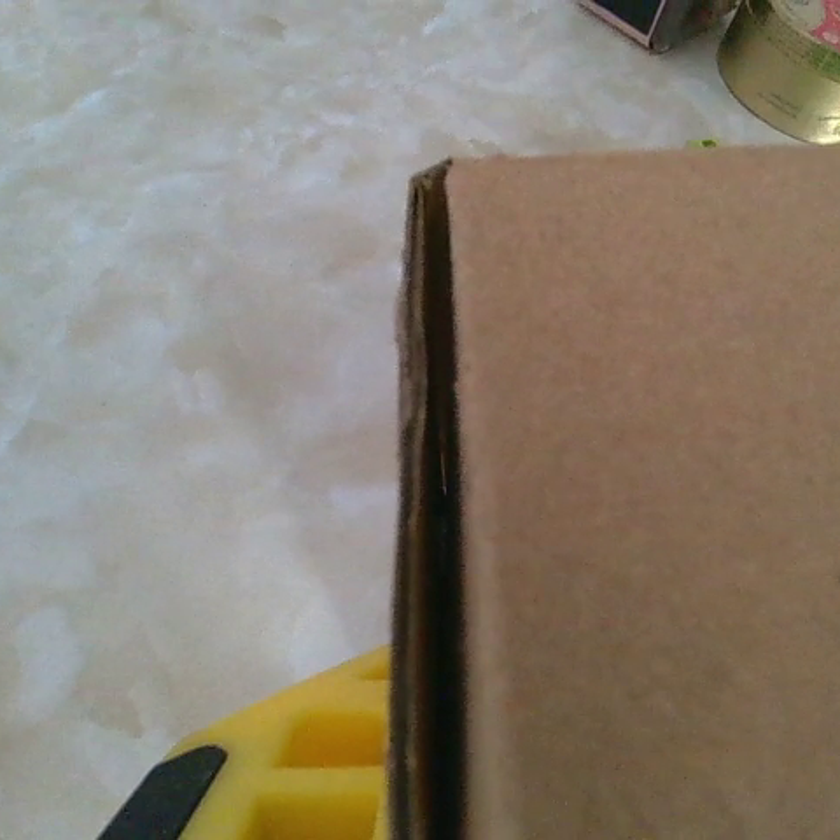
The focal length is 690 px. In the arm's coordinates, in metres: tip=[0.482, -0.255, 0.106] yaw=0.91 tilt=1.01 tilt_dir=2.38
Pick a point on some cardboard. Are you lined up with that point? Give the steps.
Cardboard: pixel (707, 595)
Where the gripper would land if lowered straight down: (454, 677)
Error right in the image ≈ 0.007 m
Error up in the image ≈ -0.007 m, ignoring height (the point only appears above the landing spot because of the viewpoint)
Image right, in the arm's axes = (cos(yaw), sin(yaw)) = (cos(0.91), sin(0.91)) = (0.614, 0.790)
Image up, in the arm's axes = (-sin(yaw), cos(yaw)) = (-0.790, 0.614)
Move = error right × image right + error up × image up = 0.007 × (0.614, 0.790) + (-0.007) × (-0.790, 0.614) = (0.010, 0.001) m
Target = tip + move = (0.482, -0.255) + (0.010, 0.001) = (0.492, -0.254) m
Distance to move = √(0.010² + 0.001²) = 0.010 m
Lined up (within 0.02 m)? 0.010 < 0.02, so yes
